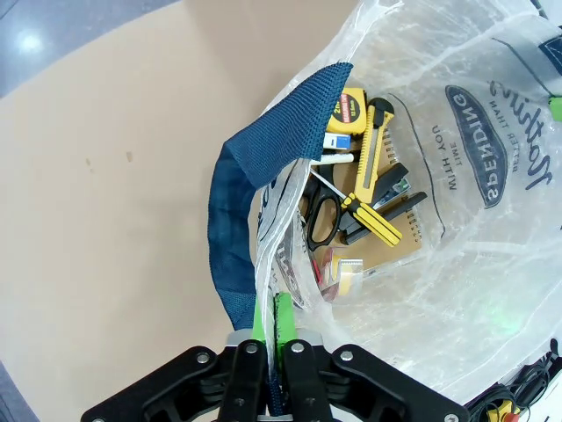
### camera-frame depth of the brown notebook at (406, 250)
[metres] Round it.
About 0.38 metres

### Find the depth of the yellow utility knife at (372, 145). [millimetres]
About 350 millimetres

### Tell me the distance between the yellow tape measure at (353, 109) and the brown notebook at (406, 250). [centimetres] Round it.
About 19 centimetres

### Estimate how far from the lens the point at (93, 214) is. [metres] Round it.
About 0.35 metres

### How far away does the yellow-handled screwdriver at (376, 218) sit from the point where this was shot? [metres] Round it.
About 0.35 metres

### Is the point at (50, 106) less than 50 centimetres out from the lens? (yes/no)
Yes

